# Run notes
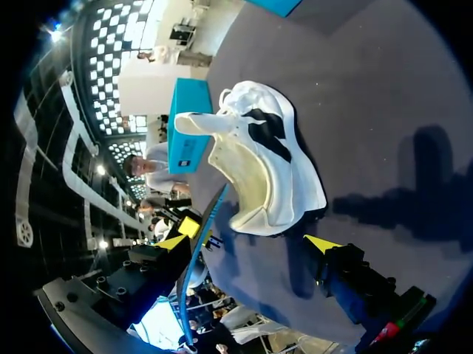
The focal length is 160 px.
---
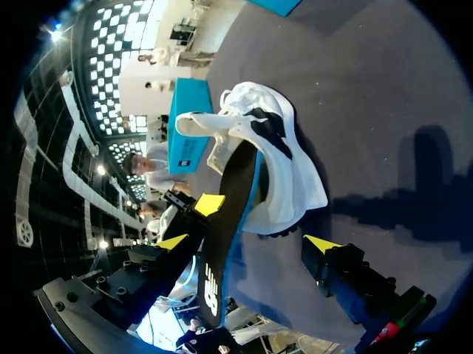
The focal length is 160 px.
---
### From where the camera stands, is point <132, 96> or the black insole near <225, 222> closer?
Looks like the black insole near <225, 222>.

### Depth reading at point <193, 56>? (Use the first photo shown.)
223.0 centimeters, roughly.

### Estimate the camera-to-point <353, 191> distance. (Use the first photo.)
It's 15.7 centimeters away.

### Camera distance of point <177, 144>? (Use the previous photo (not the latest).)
Roughly 53.1 centimeters.

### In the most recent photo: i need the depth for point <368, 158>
13.6 centimeters.

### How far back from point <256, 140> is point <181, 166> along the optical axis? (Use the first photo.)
Around 50.3 centimeters, I think.

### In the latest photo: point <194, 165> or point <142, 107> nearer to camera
Point <194, 165> is closer.

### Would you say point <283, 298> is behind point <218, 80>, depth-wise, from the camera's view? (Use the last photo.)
No.

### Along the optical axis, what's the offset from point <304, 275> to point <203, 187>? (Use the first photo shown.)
Point <203, 187> is 44.9 centimeters farther back.

